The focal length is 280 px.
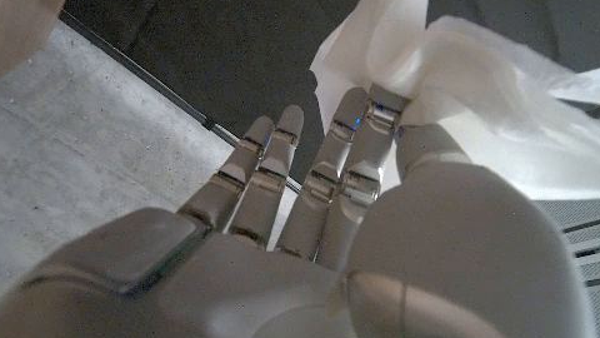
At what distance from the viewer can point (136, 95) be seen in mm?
681

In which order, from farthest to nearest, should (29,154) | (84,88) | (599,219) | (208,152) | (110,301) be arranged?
1. (599,219)
2. (208,152)
3. (84,88)
4. (29,154)
5. (110,301)

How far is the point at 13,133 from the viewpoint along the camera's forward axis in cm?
48.3

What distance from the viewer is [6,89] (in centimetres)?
50.0

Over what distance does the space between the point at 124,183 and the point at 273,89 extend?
363 millimetres

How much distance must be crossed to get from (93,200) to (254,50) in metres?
0.41

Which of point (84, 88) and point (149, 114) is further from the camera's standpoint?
point (149, 114)

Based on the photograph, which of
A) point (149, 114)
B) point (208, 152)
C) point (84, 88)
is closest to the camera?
point (84, 88)

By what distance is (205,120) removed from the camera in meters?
0.73

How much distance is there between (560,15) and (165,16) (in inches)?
28.04

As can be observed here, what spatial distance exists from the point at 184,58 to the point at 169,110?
156mm

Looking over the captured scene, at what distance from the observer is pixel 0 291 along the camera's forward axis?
39.9 cm

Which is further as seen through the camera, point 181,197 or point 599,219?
point 599,219

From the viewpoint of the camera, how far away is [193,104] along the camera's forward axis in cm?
70.1

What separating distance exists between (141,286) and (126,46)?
69.3 centimetres

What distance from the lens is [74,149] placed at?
540 mm

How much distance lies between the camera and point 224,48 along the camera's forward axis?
1.936 feet

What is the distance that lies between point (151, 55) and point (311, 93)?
35.0 cm

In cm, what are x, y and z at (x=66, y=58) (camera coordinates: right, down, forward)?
(-47.4, -20.6, 59.7)

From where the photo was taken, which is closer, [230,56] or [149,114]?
[230,56]

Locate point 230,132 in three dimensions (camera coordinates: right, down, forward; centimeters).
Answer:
(-18.2, -8.8, 75.0)

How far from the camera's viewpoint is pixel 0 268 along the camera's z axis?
40.8cm

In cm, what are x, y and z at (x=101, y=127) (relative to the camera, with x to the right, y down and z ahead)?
(-40.9, -7.8, 59.7)
